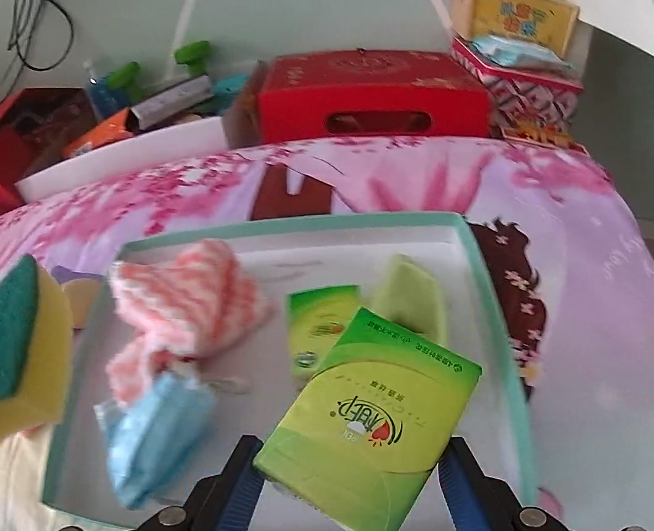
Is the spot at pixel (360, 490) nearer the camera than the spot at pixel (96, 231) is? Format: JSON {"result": true}
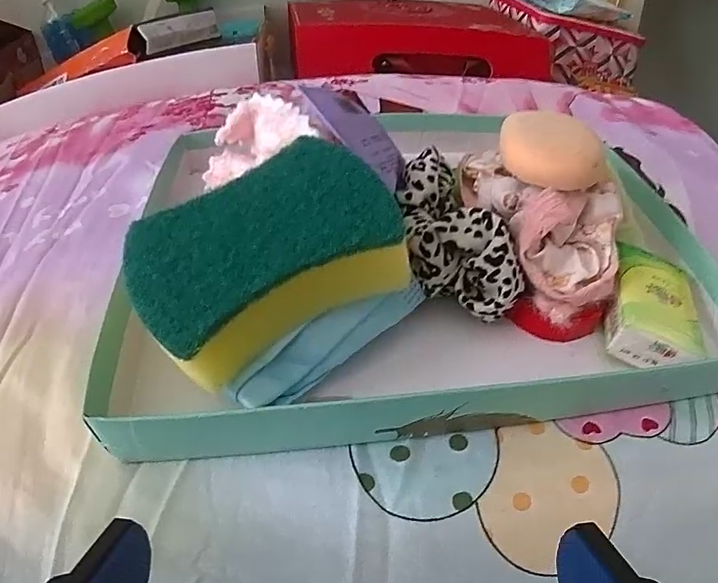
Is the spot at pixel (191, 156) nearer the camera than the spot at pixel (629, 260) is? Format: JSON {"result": false}
